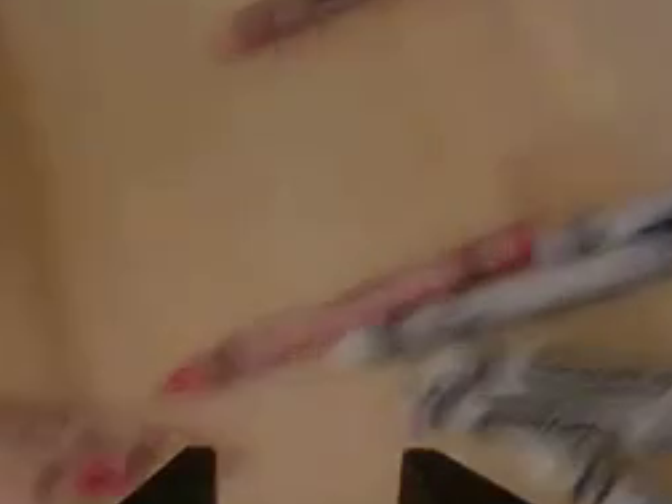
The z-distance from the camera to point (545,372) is 18.4 centimeters.
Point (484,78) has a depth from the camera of 20.6 centimeters.
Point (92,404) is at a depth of 21.1 centimeters.
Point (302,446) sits 19.6 centimeters from the camera.
